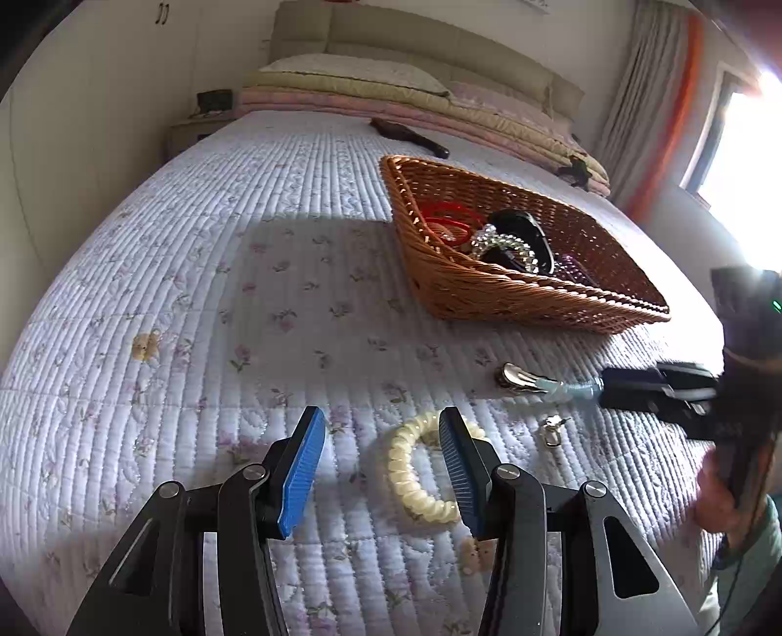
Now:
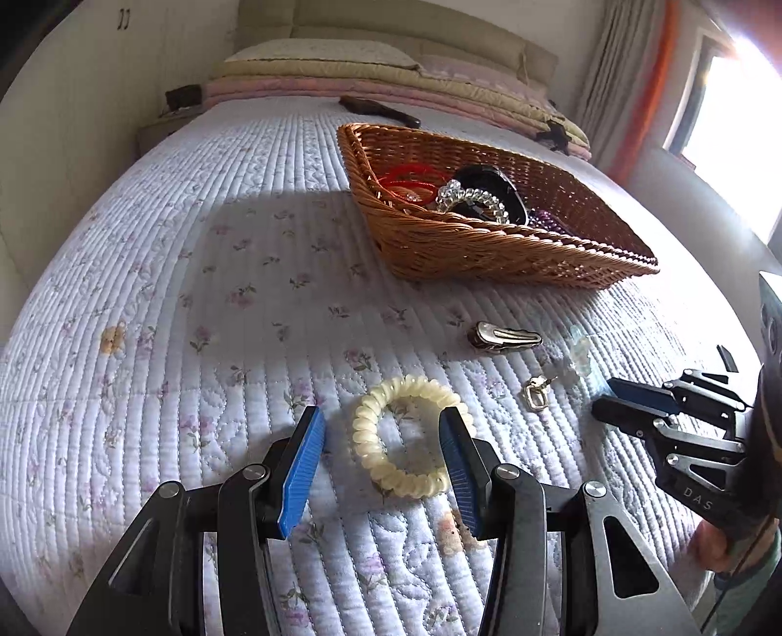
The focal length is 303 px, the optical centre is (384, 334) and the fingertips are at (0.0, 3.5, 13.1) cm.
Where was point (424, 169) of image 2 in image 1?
[457, 206]
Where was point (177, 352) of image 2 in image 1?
[217, 369]
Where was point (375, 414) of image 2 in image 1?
[409, 445]
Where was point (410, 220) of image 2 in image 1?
[456, 269]
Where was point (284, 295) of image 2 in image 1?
[324, 322]
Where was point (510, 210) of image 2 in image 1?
[539, 256]
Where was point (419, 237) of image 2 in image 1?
[462, 284]
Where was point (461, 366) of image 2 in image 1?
[486, 404]
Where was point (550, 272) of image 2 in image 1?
[570, 317]
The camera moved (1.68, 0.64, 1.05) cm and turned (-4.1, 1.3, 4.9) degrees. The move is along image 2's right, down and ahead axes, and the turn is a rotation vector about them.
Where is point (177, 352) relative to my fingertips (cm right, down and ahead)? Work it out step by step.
In image 1: (217, 369)
Lens distortion: too large to triangulate
Depth ≈ 13.0 cm
Right of the camera ≈ -10.7 cm
Down from the camera ≈ 0.9 cm
Offset = (right, down, depth) - fingertips = (-10.7, 0.9, 13.0) - (0.0, 3.5, 13.1) = (-10.7, -2.6, -0.1) cm
Between the fingers? no
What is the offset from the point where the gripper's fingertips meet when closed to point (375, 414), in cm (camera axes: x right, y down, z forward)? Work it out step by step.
In image 1: (409, 445)
Lens distortion: small
With the camera's turn undone = (409, 445) rotated by (4.1, -1.3, -4.9) degrees = (410, 419)
Disparity in x = 410 - 375 = 35 px
Pixels from centre = 410 - 384 = 26 px
Depth = (focal length × move right - pixels from centre × move ahead) / disparity = (303 × 1.68 - 26 × 1.05) / 35 = (509.04 - 27.3) / 35 = 481.74 / 35 = 13.8 cm
Right of the camera = (x - centre x) × depth / focal length = (375 - 384) × 13.8 / 303 = -0.4 cm
Down from the camera = (y - centre y) × depth / focal length = (414 - 334) × 13.8 / 303 = 3.6 cm
Offset = (right, down, depth) - fingertips = (-0.4, 3.6, 13.8) - (0.0, 3.5, 13.1) = (-0.4, 0.1, 0.7) cm
Between the fingers? maybe
